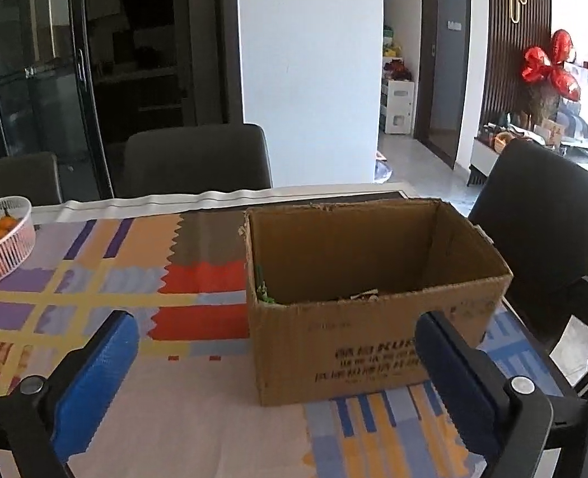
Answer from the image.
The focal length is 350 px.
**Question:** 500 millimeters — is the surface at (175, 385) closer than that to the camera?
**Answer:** yes

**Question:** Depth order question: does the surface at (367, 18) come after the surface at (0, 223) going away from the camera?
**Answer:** yes

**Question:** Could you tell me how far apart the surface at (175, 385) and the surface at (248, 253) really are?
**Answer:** around 184 millimeters

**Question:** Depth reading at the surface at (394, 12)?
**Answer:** around 3358 millimeters

